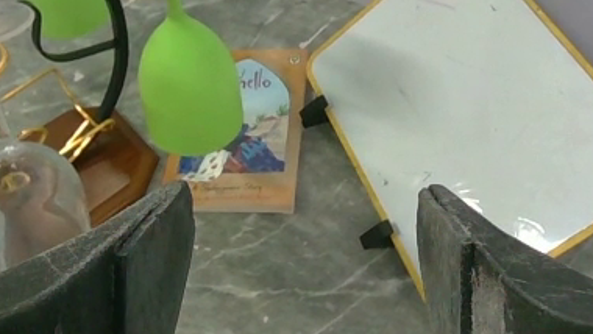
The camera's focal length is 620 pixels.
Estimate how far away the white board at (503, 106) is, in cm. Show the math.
Actual size ≈ 21.0 cm
Opposite edges: (379, 212), (573, 47)
Size in pixels = √((573 − 379)² + (212 − 47)²) = 255 px
Depth = focal length × actual size ÷ size in pixels = 620 × 21.0 ÷ 255 = 51.1 cm
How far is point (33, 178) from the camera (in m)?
0.372
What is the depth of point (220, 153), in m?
0.600
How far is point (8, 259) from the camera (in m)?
0.373
